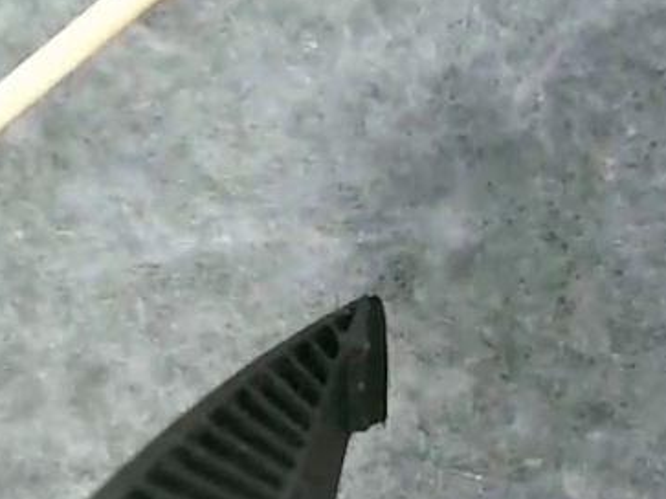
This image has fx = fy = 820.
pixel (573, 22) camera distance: 13.6 cm
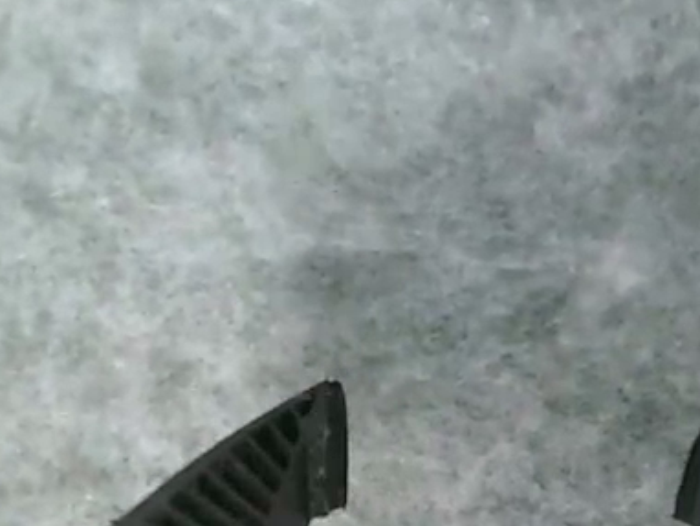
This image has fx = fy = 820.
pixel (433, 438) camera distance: 12.7 cm
